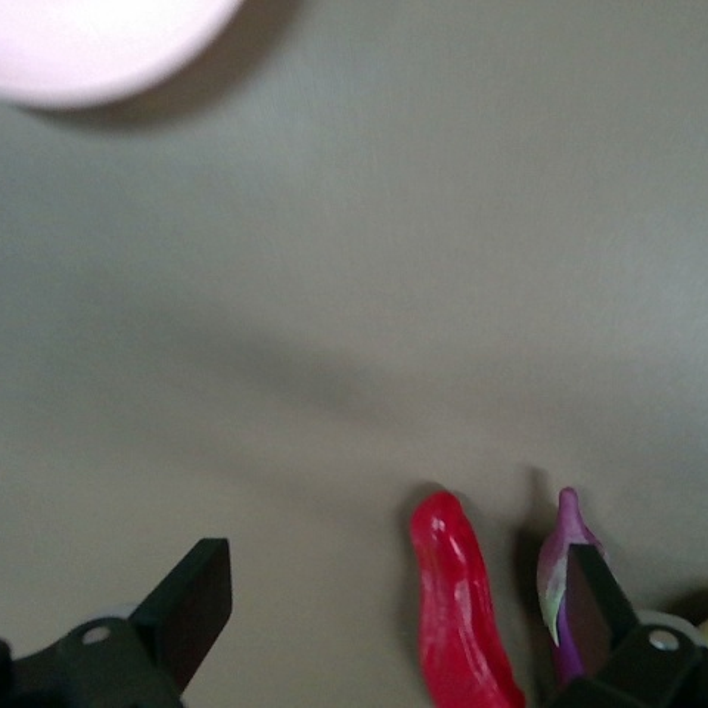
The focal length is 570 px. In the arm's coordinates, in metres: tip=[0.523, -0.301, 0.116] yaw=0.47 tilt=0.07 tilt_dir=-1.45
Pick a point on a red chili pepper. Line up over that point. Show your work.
Red chili pepper: at (468, 671)
Spot straight below the gripper: (420, 450)
Error right in the image: about 0.022 m
Error up in the image: about -0.099 m
Image right, in the arm's axes = (cos(yaw), sin(yaw)) = (cos(0.47), sin(0.47)) = (0.892, 0.453)
Image up, in the arm's axes = (-sin(yaw), cos(yaw)) = (-0.453, 0.892)
Move = error right * image right + error up * image up = 0.022 * (0.892, 0.453) + (-0.099) * (-0.453, 0.892) = (0.064, -0.078) m
Target = tip + move = (0.523, -0.301) + (0.064, -0.078) = (0.587, -0.379) m
Length of the move = sqrt(0.064^2 + (-0.078)^2) = 0.101 m
Lined up to begin with (within 0.02 m)? 0.101 >= 0.02, so no
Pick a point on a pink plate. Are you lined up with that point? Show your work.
Pink plate: at (28, 52)
Spot straight below the gripper: (420, 450)
Error right in the image: about -0.159 m
Error up in the image: about 0.181 m
Image right, in the arm's axes = (cos(yaw), sin(yaw)) = (cos(0.47), sin(0.47)) = (0.892, 0.453)
Image up, in the arm's axes = (-sin(yaw), cos(yaw)) = (-0.453, 0.892)
Move = error right * image right + error up * image up = -0.159 * (0.892, 0.453) + 0.181 * (-0.453, 0.892) = (-0.224, 0.089) m
Target = tip + move = (0.523, -0.301) + (-0.224, 0.089) = (0.299, -0.212) m
Length of the move = sqrt((-0.224)^2 + 0.089^2) = 0.241 m
Lined up (within 0.02 m)? 0.241 >= 0.02, so no
